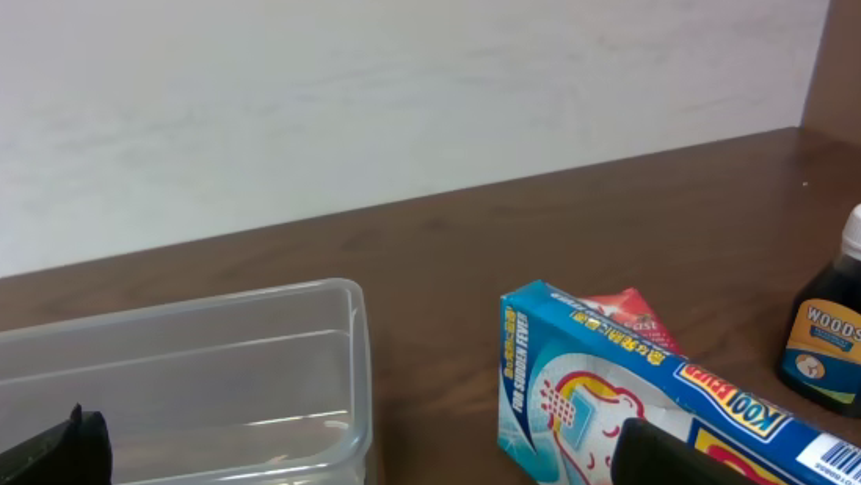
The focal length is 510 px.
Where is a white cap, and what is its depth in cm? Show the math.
Location: (855, 233)
Edges: (854, 207), (854, 258)
Apparent size = 258 - 207 = 51 px
Physical size ≈ 2.4 cm
Distance = focal length × physical size / apparent size = 510 × 2.4 / 51 = 24.0 cm
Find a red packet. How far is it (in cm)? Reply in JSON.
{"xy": [624, 306], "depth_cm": 33.0}
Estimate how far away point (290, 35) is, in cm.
51.7
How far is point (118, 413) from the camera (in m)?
0.325
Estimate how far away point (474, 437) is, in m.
0.302
